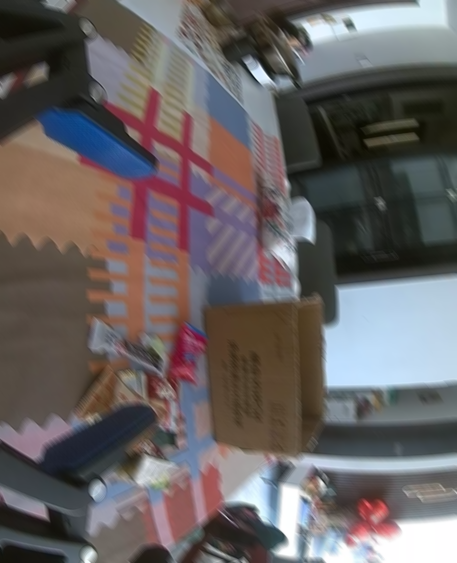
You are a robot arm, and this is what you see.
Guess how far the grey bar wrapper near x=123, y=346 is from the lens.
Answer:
270 mm
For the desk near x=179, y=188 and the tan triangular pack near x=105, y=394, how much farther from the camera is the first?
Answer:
156 mm
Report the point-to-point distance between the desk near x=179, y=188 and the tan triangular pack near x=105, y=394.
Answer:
307 mm
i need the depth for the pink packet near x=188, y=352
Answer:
346 mm
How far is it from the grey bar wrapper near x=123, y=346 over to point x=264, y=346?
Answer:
181 mm
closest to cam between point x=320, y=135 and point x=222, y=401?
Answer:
point x=222, y=401
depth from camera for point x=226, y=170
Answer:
529 mm
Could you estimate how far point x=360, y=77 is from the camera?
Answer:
1406 mm
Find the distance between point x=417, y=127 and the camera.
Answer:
2626 mm
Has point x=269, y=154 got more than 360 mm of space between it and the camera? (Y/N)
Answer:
Y
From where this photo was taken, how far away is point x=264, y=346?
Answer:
354 mm
